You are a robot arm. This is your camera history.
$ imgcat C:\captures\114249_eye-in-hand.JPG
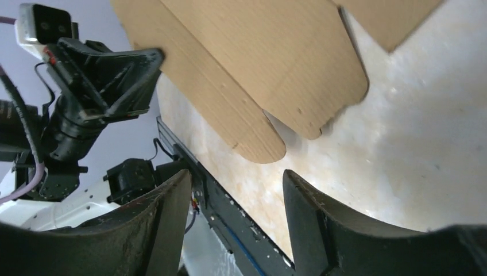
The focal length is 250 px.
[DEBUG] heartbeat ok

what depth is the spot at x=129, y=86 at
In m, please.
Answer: 0.254 m
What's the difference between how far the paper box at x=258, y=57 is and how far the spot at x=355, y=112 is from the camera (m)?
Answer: 0.041 m
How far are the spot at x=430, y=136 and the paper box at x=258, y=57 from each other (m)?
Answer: 0.123 m
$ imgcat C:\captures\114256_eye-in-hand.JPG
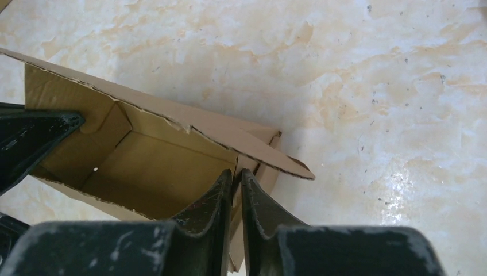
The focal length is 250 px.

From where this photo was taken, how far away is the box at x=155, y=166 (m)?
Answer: 0.249 m
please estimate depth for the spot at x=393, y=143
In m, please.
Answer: 0.202 m
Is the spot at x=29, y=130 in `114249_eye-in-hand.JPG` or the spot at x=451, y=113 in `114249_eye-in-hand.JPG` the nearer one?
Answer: the spot at x=451, y=113 in `114249_eye-in-hand.JPG`
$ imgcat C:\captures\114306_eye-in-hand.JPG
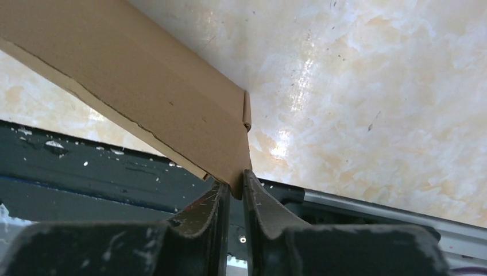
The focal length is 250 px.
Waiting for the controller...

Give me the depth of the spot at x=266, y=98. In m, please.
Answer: 0.240 m
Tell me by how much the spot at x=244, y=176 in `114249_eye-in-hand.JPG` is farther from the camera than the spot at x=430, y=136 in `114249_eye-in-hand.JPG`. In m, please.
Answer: 0.195 m
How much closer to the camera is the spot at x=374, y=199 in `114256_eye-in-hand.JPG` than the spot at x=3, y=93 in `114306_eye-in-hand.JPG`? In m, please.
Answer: 0.035 m
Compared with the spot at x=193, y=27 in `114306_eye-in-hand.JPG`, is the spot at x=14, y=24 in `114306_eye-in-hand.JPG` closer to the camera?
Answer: yes
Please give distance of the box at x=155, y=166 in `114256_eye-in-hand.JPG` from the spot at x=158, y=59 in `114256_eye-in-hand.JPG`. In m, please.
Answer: 0.126 m
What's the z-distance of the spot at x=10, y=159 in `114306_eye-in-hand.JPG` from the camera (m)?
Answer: 0.264 m
